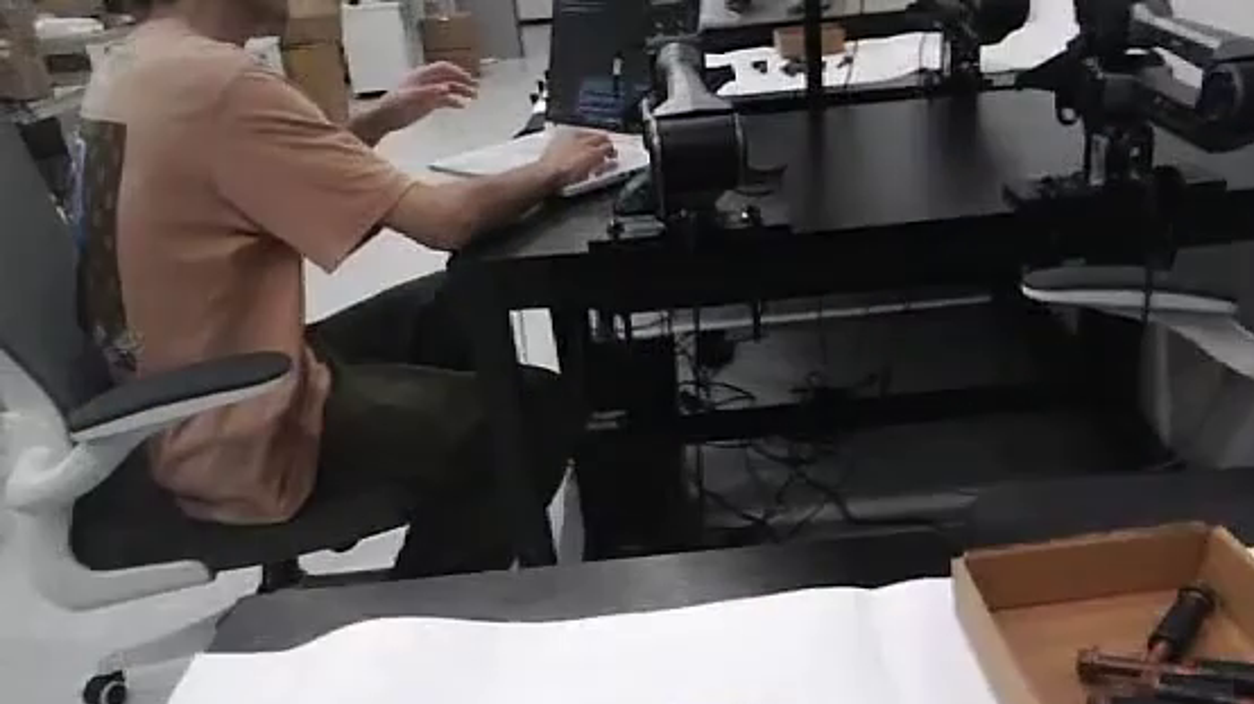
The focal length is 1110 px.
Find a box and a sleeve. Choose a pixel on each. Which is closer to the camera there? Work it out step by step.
Box: pixel (1044, 601), depth ≈ 64.6 cm
Sleeve: pixel (295, 170), depth ≈ 134.7 cm
Compare the depths: 64.6 < 134.7
Closer to the camera: box
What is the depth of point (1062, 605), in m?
0.645
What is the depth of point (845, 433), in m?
2.453
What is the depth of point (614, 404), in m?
1.858
